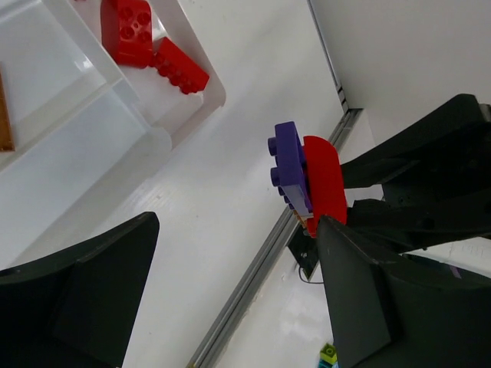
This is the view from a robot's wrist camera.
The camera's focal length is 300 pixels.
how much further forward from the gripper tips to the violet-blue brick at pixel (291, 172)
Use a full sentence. For the fingertips to be even with the violet-blue brick at pixel (291, 172), the arm must advance 9 mm.
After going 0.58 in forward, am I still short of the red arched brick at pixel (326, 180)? Yep.
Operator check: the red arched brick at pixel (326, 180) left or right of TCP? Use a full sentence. In this image, the red arched brick at pixel (326, 180) sits on the gripper's right.
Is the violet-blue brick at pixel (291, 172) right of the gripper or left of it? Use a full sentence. The side of the gripper that the violet-blue brick at pixel (291, 172) is on is the right.
